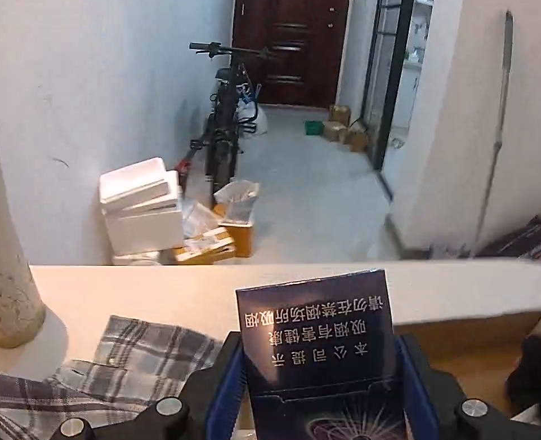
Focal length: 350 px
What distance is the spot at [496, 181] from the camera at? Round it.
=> 127 centimeters.
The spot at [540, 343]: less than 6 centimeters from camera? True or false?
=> False.
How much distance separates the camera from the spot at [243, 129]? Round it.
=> 285 centimeters.
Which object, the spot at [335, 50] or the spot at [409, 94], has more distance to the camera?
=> The spot at [335, 50].
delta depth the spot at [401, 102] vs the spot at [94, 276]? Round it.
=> 199 centimeters.
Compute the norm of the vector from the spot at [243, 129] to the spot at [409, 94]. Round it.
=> 136 centimeters.
